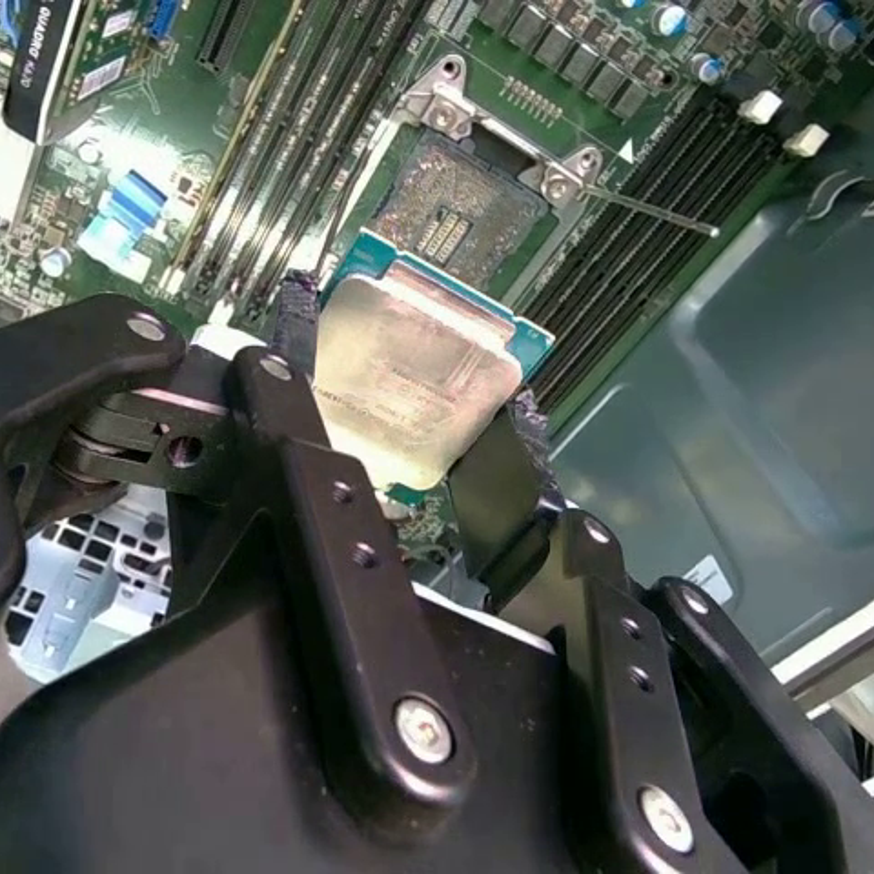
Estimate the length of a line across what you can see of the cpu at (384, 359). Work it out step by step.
True size ≈ 4.2 cm
Opposite edges: (318, 316), (485, 424)
Size in pixels = √((485 - 318)² + (424 - 316)²) = 199 px
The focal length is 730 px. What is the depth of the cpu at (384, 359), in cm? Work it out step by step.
Depth = focal length · true size / size in pixels = 730 · 4.2 / 199 = 15.4 cm
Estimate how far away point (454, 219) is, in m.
0.255
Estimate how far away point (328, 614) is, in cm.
6.9
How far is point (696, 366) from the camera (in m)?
0.252
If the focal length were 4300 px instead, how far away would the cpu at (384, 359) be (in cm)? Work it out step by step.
Depth = focal length · true size / size in pixels = 4300 · 4.2 / 199 = 90.8 cm
